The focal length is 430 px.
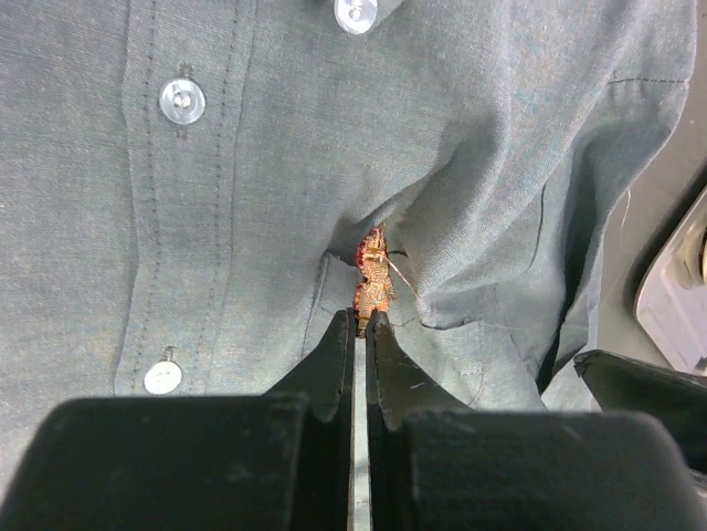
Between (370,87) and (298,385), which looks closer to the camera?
(298,385)

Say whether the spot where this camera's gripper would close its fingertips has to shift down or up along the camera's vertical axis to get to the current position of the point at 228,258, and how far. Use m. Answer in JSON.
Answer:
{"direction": "up", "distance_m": 0.022}

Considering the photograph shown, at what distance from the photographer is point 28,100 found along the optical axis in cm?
9.7

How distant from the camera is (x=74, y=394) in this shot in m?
0.130

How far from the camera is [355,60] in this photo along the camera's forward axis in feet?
0.417

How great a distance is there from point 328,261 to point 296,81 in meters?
0.061

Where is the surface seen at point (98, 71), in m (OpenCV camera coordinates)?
(-0.062, -0.046, 0.102)

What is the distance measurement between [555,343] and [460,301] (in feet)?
0.305

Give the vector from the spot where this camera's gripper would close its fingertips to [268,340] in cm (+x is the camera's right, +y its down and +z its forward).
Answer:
(-3.4, 0.8, 1.0)

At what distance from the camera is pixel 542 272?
0.699ft

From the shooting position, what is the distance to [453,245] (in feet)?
0.498

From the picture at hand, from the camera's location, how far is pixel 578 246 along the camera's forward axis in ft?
0.736

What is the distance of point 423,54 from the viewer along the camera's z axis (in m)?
0.127

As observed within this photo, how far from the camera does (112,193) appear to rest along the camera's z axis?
11.4 cm

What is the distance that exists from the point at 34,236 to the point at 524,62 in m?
0.156

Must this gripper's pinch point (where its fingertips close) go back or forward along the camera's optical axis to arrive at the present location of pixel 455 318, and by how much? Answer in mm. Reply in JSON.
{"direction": "forward", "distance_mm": 41}

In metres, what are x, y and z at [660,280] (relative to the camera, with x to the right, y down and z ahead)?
(0.234, 0.011, 0.332)

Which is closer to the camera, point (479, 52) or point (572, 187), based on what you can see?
point (479, 52)

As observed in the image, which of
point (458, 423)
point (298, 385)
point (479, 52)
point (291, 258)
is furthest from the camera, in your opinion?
point (291, 258)

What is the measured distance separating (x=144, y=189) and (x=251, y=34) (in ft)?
0.167

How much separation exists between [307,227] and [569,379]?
211 mm

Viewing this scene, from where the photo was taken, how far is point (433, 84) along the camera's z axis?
0.133 m

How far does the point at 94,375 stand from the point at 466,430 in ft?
0.442

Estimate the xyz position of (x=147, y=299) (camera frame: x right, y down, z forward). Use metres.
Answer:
(-0.064, 0.010, 0.130)

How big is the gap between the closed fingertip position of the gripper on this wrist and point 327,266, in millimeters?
24

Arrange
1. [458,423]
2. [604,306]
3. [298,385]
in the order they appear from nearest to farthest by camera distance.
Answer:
[458,423] < [298,385] < [604,306]
